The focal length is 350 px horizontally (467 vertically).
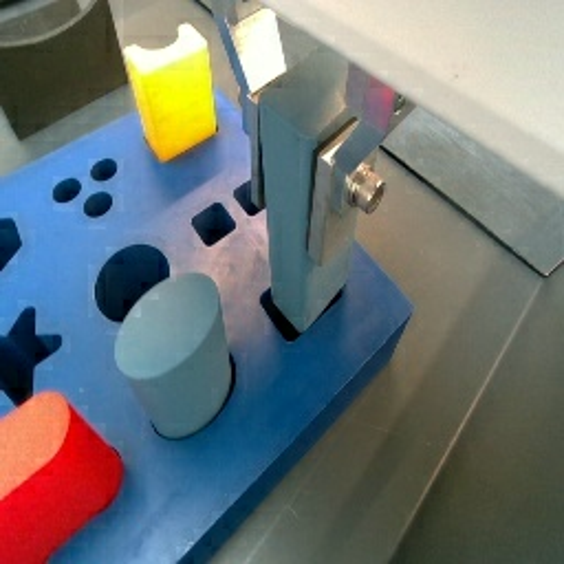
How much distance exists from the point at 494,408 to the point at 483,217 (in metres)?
0.139

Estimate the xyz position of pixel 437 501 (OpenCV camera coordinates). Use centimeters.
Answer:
(8.9, 8.9, 18.7)

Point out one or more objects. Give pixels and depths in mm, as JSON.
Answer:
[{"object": "board", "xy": [331, 355], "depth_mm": 183}, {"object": "pale cylinder", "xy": [172, 355], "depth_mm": 127}]

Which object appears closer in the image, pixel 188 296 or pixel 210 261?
pixel 188 296

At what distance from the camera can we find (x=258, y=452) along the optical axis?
160 mm

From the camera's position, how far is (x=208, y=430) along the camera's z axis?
164 millimetres

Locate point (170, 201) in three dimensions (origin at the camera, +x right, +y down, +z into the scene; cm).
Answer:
(-7.0, -4.2, 23.2)

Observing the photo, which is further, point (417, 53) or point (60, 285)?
point (60, 285)

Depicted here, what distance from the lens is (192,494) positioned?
0.497 feet

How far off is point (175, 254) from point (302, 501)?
5.21 inches

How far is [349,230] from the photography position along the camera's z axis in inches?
6.34

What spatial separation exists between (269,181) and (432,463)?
0.533 feet

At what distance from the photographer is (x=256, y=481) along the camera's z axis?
158 mm

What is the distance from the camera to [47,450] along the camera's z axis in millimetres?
110

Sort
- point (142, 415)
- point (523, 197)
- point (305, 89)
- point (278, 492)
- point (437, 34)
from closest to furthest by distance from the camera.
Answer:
point (437, 34) → point (305, 89) → point (142, 415) → point (278, 492) → point (523, 197)

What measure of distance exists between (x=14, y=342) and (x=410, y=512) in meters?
0.234

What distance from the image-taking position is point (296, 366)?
180 mm

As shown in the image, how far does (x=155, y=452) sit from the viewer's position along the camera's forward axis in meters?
0.159
